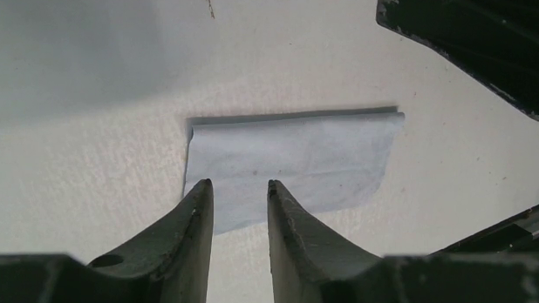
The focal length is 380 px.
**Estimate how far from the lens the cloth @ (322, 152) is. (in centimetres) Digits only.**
22.6

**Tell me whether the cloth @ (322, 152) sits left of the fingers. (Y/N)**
N

